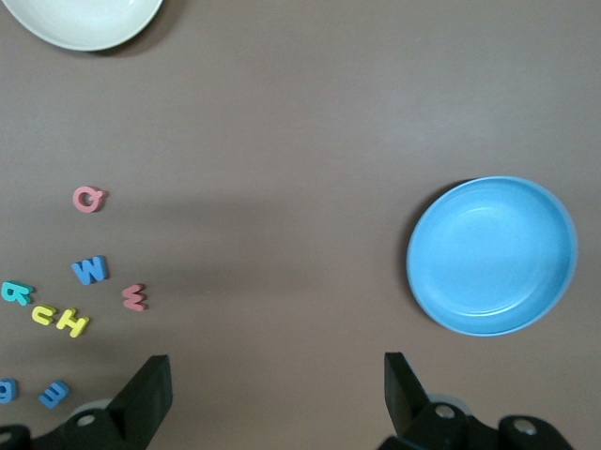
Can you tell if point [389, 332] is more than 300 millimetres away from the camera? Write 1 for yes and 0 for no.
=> 1
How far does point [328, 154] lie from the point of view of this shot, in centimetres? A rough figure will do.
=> 44 centimetres.
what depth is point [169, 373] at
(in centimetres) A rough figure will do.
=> 15 centimetres.
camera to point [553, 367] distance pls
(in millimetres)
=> 477 millimetres.
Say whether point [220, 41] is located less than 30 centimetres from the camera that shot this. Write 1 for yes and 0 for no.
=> 0
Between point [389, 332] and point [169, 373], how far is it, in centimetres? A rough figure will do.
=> 37 centimetres.
